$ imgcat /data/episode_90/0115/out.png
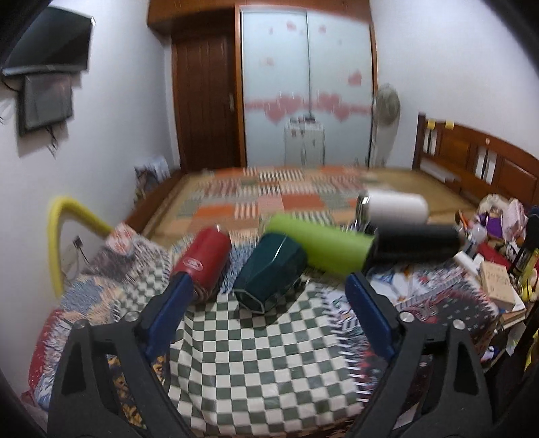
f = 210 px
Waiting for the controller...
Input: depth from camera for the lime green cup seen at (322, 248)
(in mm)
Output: Depth: 269 millimeters.
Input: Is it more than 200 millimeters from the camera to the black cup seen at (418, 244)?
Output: Yes
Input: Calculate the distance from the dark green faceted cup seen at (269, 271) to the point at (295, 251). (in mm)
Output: Best guess: 42 millimeters.
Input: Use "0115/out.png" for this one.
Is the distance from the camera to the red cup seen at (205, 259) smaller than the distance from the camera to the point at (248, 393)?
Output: No
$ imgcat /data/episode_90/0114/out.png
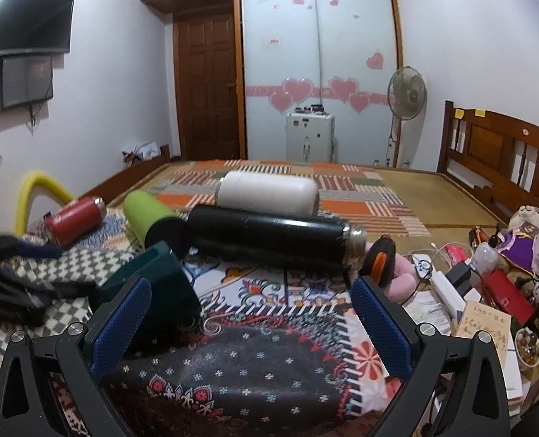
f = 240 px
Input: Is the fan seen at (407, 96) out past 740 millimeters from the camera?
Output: Yes
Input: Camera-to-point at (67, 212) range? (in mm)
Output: It's about 296 millimeters away.
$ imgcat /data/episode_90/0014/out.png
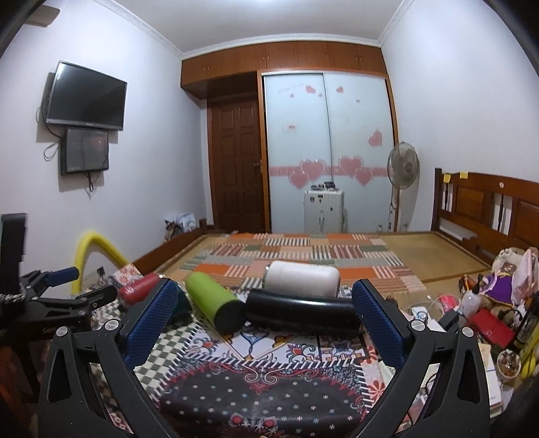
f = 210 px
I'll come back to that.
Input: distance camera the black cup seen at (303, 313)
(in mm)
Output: I'd estimate 285 millimeters.
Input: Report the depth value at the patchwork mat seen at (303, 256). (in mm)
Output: 1084 millimeters or so.
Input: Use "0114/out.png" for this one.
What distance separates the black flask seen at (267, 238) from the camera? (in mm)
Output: It's roughly 254 millimeters from the lens.
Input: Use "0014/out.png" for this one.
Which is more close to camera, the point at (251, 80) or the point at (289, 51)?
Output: I'd say the point at (289, 51).
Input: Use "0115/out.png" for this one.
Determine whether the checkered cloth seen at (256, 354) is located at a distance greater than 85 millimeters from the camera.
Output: Yes
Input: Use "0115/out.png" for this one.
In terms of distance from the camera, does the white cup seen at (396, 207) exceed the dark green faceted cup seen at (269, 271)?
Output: Yes
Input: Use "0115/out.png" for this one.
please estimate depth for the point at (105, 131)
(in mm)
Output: 1069 millimeters.
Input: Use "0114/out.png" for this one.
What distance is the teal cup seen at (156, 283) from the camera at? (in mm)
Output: Roughly 158 millimeters from the viewpoint.
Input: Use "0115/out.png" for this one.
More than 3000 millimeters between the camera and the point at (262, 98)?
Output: No
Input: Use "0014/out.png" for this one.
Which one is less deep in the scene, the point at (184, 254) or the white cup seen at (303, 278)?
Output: Closer: the white cup seen at (303, 278)
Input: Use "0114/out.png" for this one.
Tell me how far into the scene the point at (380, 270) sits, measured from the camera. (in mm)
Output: 397 millimeters or so.
